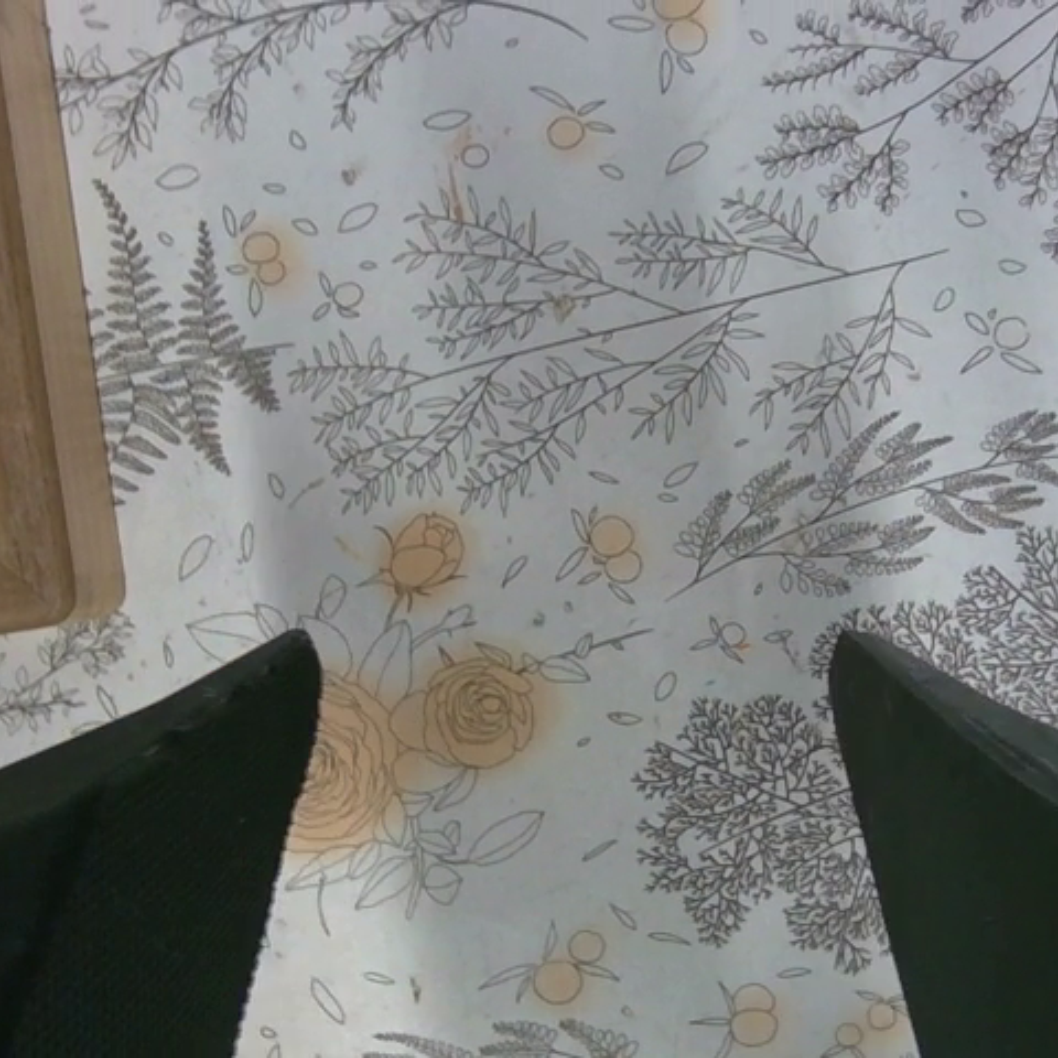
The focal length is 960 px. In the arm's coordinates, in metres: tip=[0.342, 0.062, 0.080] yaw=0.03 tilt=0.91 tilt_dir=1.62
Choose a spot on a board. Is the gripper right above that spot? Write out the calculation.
Board: at (16, 441)
Where the gripper would land: (592, 627)
Error right in the image ≈ -0.124 m
Error up in the image ≈ 0.043 m
Image right, in the arm's axes = (cos(yaw), sin(yaw)) = (cos(0.03), sin(0.03)) = (1.000, 0.030)
Image up, in the arm's axes = (-sin(yaw), cos(yaw)) = (-0.030, 1.000)
Move = error right × image right + error up × image up = -0.124 × (1.000, 0.030) + 0.043 × (-0.030, 1.000) = (-0.125, 0.039) m
Target = tip + move = (0.342, 0.062) + (-0.125, 0.039) = (0.217, 0.101) m
Distance to move = √((-0.125)² + 0.039²) = 0.131 m
Lined up (within 0.02 m)? 0.131 ≥ 0.02, so no
